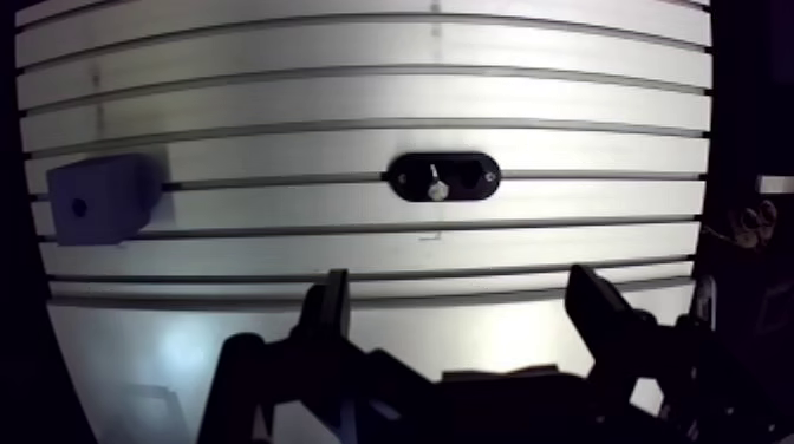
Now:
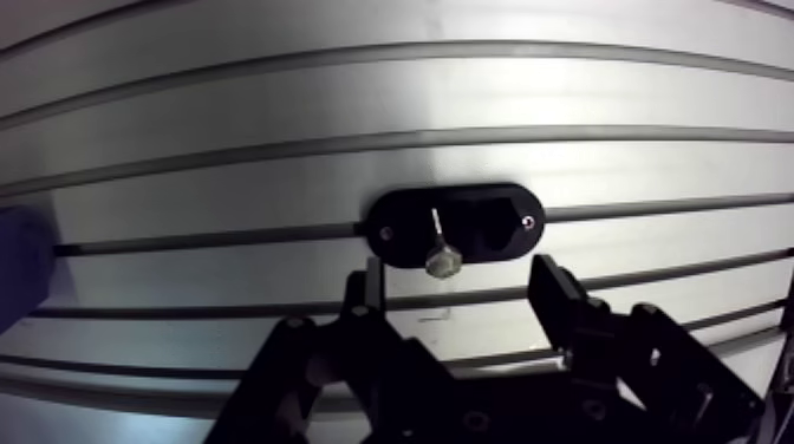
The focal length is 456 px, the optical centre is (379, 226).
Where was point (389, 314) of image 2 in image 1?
[400, 235]
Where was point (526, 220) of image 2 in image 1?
[488, 175]
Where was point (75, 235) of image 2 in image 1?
[180, 176]
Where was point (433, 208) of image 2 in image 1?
[431, 164]
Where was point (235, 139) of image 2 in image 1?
[309, 116]
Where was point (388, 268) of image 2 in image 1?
[402, 202]
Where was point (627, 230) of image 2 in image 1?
[559, 188]
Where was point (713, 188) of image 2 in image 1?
[623, 164]
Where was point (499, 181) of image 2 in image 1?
[472, 151]
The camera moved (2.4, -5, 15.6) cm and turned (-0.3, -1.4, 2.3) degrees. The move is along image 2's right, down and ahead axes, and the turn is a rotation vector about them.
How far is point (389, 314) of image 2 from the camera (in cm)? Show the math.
Match in image 1: (400, 235)
Lens distortion: small
With the camera's turn undone = (400, 235) rotated by (0.3, 1.4, -2.3) degrees = (411, 232)
Shift in y = 232 - 314 = -82 px
Pixels from centre = 232 - 226 = 6 px
Depth = (focal length × move down - pixels from centre × move ahead) / shift = (456 × (-5) - 6 × 15.6) / (-82) = (-2280 - 93.6) / (-82) = -2373.6 / (-82) = 28.9 cm
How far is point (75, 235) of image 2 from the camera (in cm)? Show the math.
Match in image 1: (180, 176)
Lens distortion: too large to triangulate
Depth ≈ 26.5 cm
